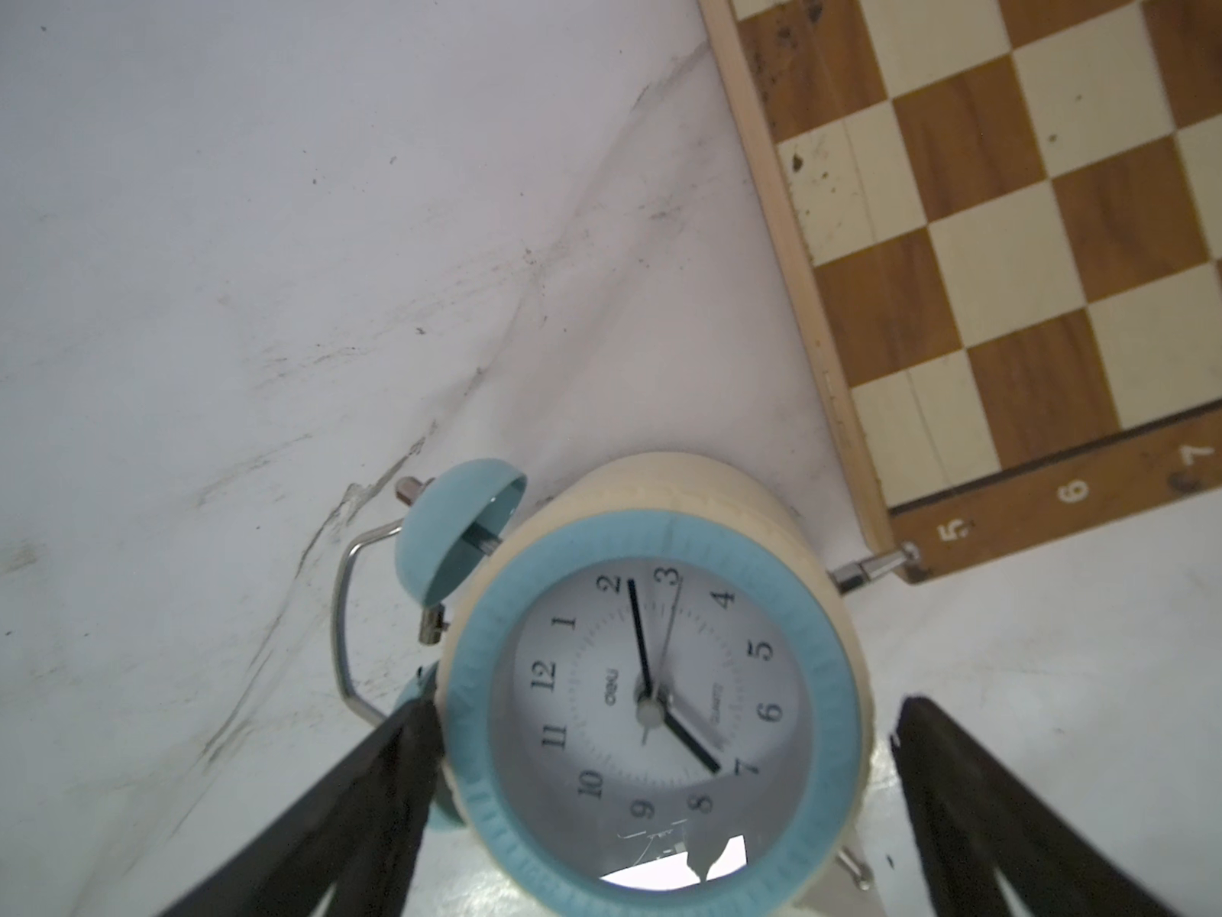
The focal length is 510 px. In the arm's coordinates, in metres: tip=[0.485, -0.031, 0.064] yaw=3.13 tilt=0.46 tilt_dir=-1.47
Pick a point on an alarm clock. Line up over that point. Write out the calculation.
Alarm clock: pixel (657, 697)
Where the gripper would land: (671, 713)
Gap right in the image ≈ -0.003 m
Gap up in the image ≈ 0.003 m
Image right, in the arm's axes = (cos(yaw), sin(yaw)) = (cos(3.13), sin(3.13)) = (-1.000, 0.012)
Image up, in the arm's axes = (-sin(yaw), cos(yaw)) = (-0.012, -1.000)
Move = gap right × image right + gap up × image up = -0.003 × (-1.000, 0.012) + 0.003 × (-0.012, -1.000) = (0.003, -0.003) m
Goal = tip + move = (0.485, -0.031) + (0.003, -0.003) = (0.488, -0.034) m
Length of the move = √(0.003² + (-0.003)²) = 0.004 m
Lined up before the move (within 0.02 m)? 0.004 < 0.02, so yes
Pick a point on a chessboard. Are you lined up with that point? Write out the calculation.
Chessboard: pixel (1062, 238)
Where the gripper would land: (671, 713)
Gap right in the image ≈ 0.084 m
Gap up in the image ≈ 0.093 m
Image right, in the arm's axes = (cos(yaw), sin(yaw)) = (cos(3.13), sin(3.13)) = (-1.000, 0.012)
Image up, in the arm's axes = (-sin(yaw), cos(yaw)) = (-0.012, -1.000)
Move = gap right × image right + gap up × image up = 0.084 × (-1.000, 0.012) + 0.093 × (-0.012, -1.000) = (-0.085, -0.092) m
Goal = tip + move = (0.485, -0.031) + (-0.085, -0.092) = (0.400, -0.123) m
Length of the move = √((-0.085)² + (-0.092)²) = 0.125 m
Lined up (within 0.02 m)? 0.125 ≥ 0.02, so no
